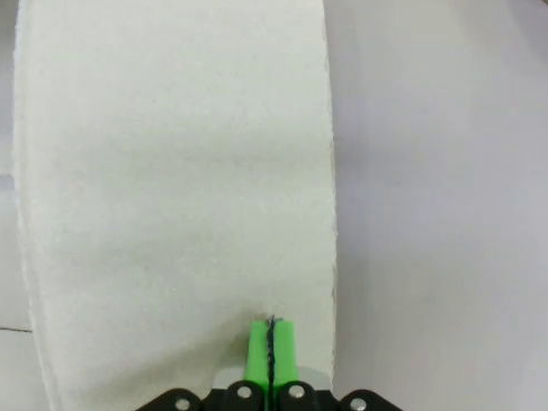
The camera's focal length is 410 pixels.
**In the actual world, the spot at (152, 325) is how far from the spot at (481, 130)?**
It comes to 20.1 centimeters.

**How do the spot at (481, 130) and the spot at (172, 219) compare, which is closer to the camera?**
I'd say the spot at (172, 219).

**Which is closer: the spot at (208, 229), the spot at (528, 45)?**
Should be the spot at (208, 229).

**The spot at (152, 325) is less than 9.4 centimeters from camera, true?**
Nope.

**What's the camera depth reading for the spot at (530, 235)?**
Roughly 21.5 centimeters from the viewpoint.

**The spot at (325, 180) is less than 19 centimeters from camera, true?**
Yep.

**How far do you reckon the spot at (530, 235) is from the spot at (172, 219)?**
My estimate is 21.4 centimeters.

